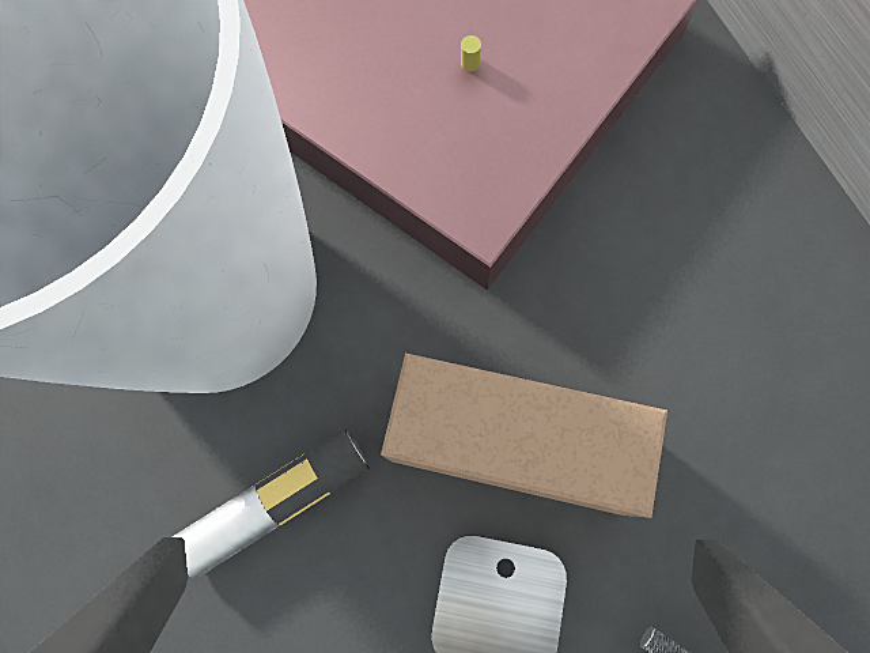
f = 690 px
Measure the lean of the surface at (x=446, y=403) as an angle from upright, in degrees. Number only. 90
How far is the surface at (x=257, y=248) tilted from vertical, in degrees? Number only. 5
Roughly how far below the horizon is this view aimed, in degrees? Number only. 76
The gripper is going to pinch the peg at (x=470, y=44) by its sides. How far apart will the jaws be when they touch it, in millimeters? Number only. 5
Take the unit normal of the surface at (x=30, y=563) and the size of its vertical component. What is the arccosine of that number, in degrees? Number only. 0
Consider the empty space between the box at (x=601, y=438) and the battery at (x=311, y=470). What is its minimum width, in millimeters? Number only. 5
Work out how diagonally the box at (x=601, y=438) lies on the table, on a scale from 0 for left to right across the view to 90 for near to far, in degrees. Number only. 13
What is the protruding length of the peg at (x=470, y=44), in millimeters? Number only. 7
